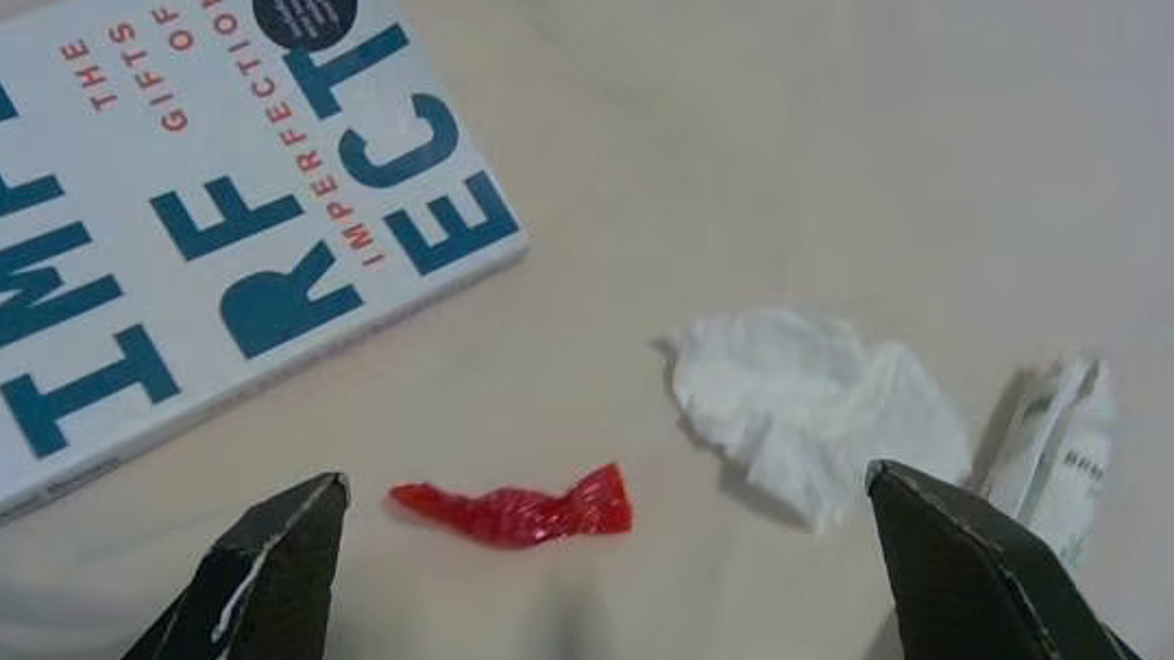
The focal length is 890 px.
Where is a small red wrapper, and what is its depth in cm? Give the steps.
Pixel: (515, 517)
Edges: (430, 519), (627, 500)
Apparent size = √((627 - 430)² + (519 - 500)²) = 198 px
Actual size ≈ 5.4 cm
Distance from the camera = focal length × actual size / apparent size = 890 × 5.4 / 198 = 24.3 cm
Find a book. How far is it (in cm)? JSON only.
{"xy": [136, 197], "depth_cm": 25.9}
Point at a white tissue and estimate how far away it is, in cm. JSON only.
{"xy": [780, 386], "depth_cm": 27.1}
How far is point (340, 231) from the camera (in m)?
0.272
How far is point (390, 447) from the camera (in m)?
0.250
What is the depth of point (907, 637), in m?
0.101
